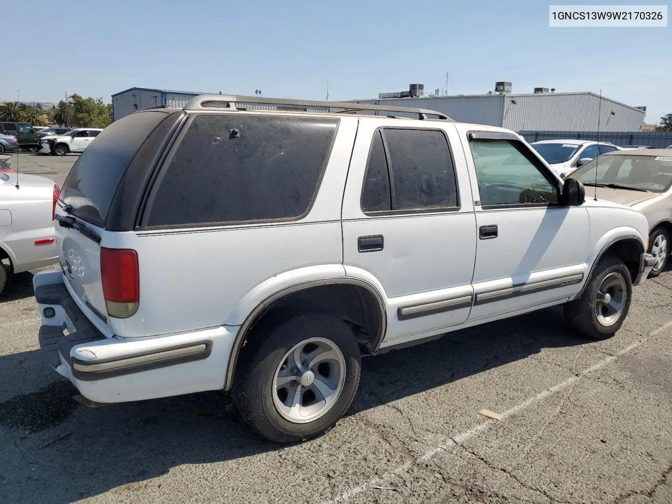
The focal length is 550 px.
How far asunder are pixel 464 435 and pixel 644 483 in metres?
1.00

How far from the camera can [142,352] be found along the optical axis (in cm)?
267

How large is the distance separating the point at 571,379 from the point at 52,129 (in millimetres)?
38025

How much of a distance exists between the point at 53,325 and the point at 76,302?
0.93ft

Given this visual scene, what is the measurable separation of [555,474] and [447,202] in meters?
1.79

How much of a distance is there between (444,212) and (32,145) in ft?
111

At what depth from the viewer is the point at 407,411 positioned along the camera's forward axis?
374cm

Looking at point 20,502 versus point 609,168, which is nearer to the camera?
point 20,502

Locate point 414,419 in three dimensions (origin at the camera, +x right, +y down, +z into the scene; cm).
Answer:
(52, 111, 364)

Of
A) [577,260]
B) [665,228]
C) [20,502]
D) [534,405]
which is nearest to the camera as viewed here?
[20,502]

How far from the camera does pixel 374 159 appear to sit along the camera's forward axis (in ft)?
11.3

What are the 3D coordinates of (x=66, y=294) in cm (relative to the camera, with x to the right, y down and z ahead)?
(-170, 27, 346)

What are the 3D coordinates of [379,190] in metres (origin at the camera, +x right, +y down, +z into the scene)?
(0.27, -0.39, 3.41)

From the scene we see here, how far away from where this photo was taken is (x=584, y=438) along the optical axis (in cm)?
345

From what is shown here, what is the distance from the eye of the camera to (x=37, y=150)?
32.3 m

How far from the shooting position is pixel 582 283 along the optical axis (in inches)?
187

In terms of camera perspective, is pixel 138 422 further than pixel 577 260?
No

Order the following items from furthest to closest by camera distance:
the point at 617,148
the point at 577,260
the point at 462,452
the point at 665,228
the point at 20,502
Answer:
the point at 617,148, the point at 665,228, the point at 577,260, the point at 462,452, the point at 20,502

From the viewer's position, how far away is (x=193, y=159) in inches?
110

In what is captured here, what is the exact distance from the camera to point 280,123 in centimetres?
313

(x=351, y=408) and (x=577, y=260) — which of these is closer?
(x=351, y=408)

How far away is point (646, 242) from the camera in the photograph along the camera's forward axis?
5262 mm

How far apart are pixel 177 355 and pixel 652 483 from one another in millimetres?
2693
